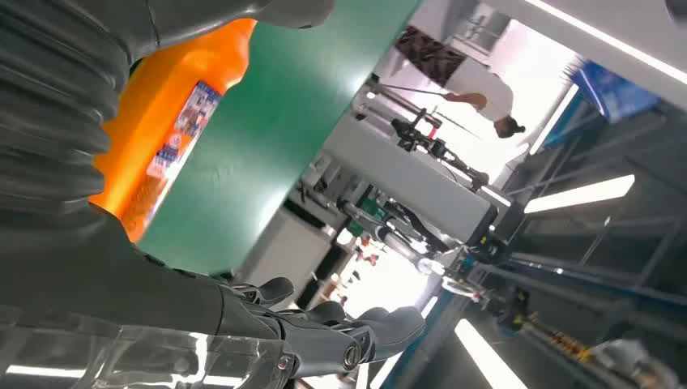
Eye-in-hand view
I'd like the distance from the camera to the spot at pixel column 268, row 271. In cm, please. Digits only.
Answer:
197.2
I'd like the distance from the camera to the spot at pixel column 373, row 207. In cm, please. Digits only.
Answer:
202.9
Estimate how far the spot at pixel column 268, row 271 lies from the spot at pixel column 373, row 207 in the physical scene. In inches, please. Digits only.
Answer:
27.6
